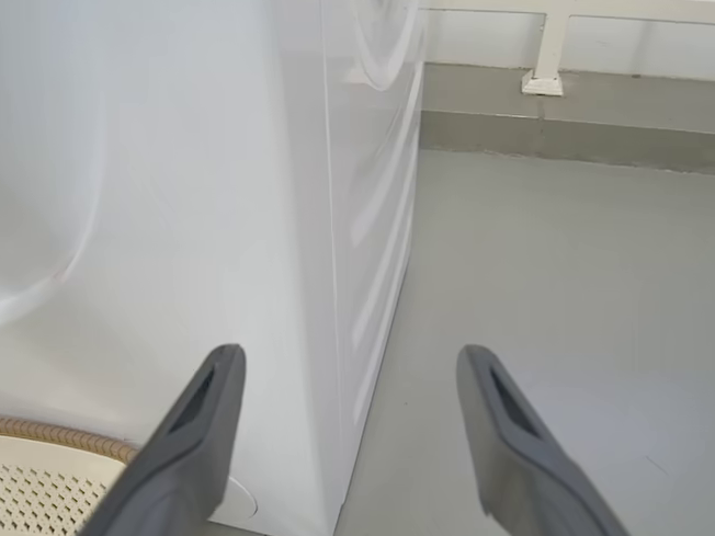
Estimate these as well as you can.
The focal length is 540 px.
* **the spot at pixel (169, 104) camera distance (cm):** 18
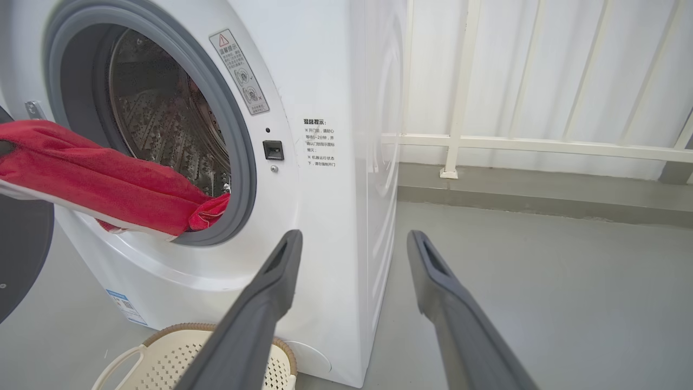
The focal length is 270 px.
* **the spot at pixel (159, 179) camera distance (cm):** 35
